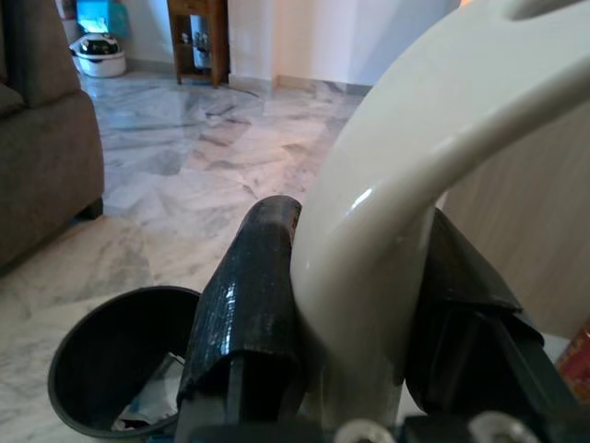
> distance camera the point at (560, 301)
934 mm
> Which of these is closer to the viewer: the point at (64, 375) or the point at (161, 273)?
the point at (64, 375)
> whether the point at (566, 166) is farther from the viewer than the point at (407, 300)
yes
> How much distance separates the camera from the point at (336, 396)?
67 mm
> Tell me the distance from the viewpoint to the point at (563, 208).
831 mm
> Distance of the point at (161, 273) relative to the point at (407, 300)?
1195 mm
